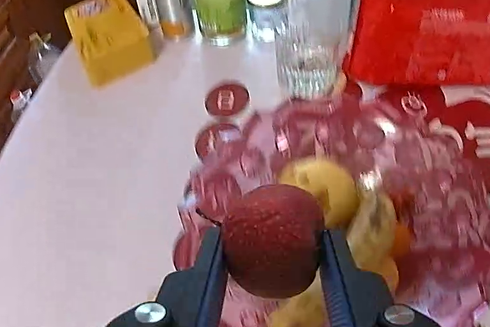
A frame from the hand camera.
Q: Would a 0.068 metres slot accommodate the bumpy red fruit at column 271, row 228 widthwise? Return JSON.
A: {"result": true}
